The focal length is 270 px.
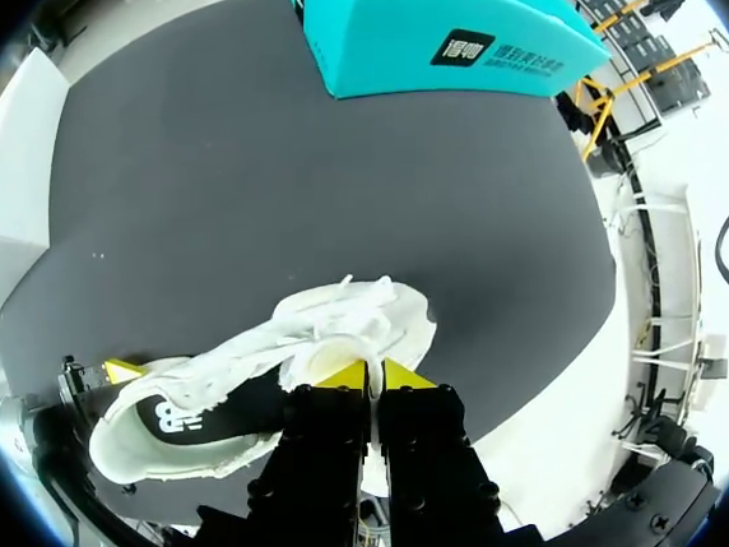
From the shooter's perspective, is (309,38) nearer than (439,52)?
No

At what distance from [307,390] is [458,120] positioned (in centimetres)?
30.9

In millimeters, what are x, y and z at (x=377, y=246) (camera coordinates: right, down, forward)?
(12, -24, 239)

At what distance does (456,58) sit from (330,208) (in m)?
0.206

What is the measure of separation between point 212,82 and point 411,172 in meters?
0.248

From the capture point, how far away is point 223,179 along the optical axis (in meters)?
0.212

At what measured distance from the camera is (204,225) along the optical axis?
20.8cm

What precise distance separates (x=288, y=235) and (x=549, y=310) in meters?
0.315

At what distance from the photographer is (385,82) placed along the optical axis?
0.734ft

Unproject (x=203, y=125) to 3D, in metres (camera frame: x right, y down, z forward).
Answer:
(-0.166, -0.147, 0.207)

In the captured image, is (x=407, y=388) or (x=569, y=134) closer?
(x=407, y=388)

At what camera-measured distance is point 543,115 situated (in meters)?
0.300

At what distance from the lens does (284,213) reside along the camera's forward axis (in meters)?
0.224

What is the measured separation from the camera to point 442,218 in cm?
25.3

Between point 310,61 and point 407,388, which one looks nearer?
point 407,388

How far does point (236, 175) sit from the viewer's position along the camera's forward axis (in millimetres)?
215

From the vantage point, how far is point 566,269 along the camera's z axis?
0.955 feet
